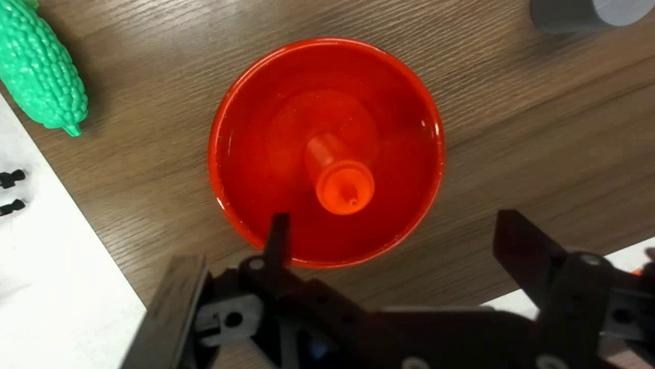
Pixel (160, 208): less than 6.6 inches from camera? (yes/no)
No
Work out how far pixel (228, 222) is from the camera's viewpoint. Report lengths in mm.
It's roughly 311 millimetres from the lens.
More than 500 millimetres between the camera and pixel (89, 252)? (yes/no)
Yes
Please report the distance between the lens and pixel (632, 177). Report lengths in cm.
I'd estimate 33.1 centimetres.
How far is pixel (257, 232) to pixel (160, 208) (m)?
The distance is about 0.095 metres.
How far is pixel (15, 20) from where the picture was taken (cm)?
It's 22.8 centimetres away.
